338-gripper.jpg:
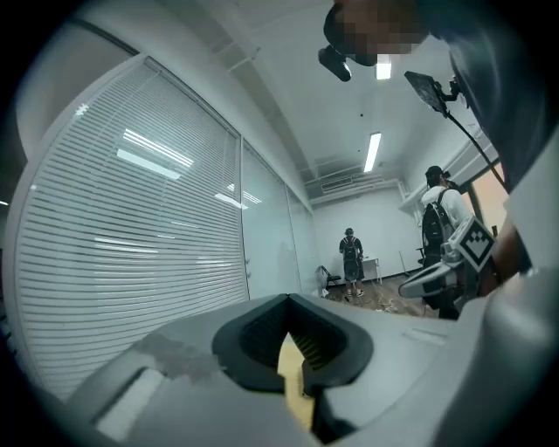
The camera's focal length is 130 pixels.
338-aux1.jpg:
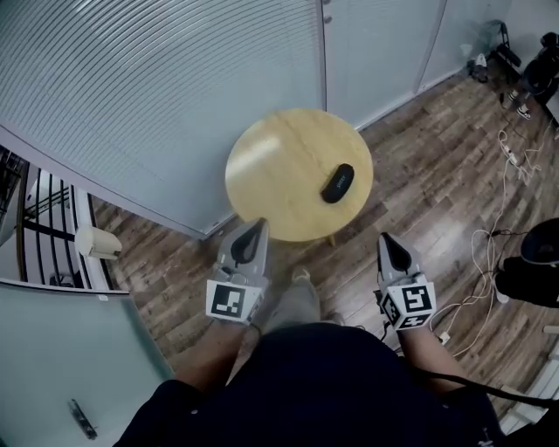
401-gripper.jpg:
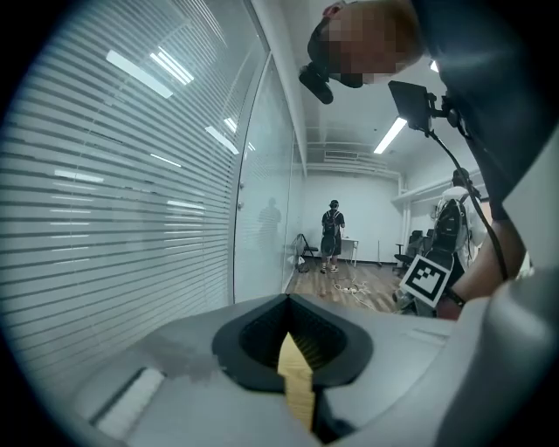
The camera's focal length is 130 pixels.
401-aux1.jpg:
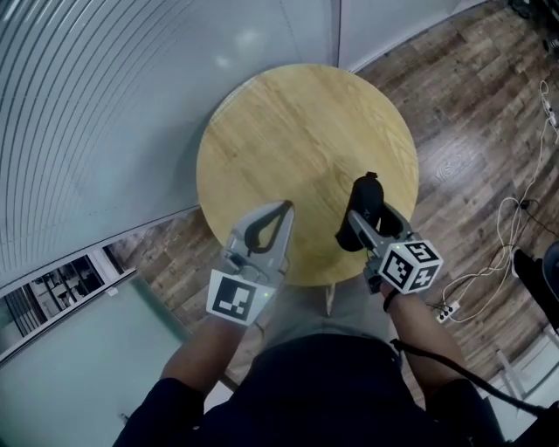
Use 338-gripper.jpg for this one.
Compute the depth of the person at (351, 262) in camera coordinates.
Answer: Around 9.8 feet
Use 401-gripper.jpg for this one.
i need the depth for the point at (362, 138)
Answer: Around 10.0 feet
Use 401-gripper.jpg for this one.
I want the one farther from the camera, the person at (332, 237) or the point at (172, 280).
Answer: The person at (332, 237)
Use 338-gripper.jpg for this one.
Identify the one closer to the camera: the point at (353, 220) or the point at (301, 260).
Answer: The point at (301, 260)
